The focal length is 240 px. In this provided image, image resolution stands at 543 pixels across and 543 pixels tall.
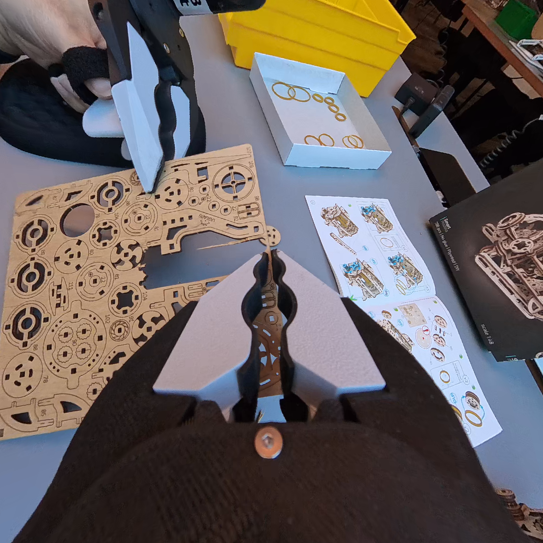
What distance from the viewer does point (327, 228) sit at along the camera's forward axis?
29.6 cm

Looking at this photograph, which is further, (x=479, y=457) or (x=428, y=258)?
(x=428, y=258)

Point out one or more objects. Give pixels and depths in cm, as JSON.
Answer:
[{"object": "white box", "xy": [336, 156], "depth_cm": 33.1}, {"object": "laser-cut wooden parts sheet", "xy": [79, 283], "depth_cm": 15.7}, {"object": "grey table", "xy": [296, 181], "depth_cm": 31.7}, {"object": "built wooden model", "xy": [531, 512], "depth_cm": 18.4}, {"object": "yellow bin", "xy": [311, 29], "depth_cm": 35.6}, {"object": "open instruction booklet", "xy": [389, 283], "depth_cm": 28.2}]

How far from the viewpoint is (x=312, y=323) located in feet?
0.277

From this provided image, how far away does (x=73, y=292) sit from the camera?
6.12 inches

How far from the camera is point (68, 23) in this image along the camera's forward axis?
16.6 centimetres

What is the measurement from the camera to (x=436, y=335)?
0.884ft

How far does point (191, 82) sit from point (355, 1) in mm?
513

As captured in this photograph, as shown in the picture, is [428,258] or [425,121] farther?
[425,121]

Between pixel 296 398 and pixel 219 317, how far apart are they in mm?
148

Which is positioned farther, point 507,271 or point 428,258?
point 428,258

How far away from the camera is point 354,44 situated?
0.384 m

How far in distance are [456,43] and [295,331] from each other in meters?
2.768

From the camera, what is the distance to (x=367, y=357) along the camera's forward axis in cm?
7.2

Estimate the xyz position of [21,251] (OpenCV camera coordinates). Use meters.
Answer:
(-0.174, -0.013, 0.168)

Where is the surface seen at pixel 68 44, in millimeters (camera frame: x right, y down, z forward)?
(-137, -152, 165)

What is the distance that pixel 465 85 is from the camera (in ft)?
5.986

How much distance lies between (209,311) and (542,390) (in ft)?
1.417
